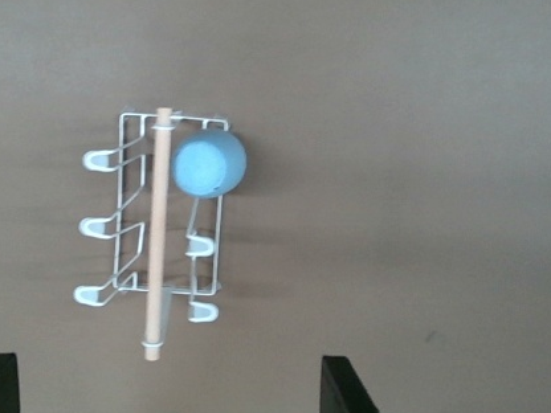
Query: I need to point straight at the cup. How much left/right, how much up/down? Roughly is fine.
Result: Right 2 cm; up 6 cm
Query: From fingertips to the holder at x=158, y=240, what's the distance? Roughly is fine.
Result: 33 cm
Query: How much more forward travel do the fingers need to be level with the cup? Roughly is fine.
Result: 33 cm
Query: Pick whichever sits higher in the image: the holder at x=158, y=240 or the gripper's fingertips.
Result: The holder at x=158, y=240
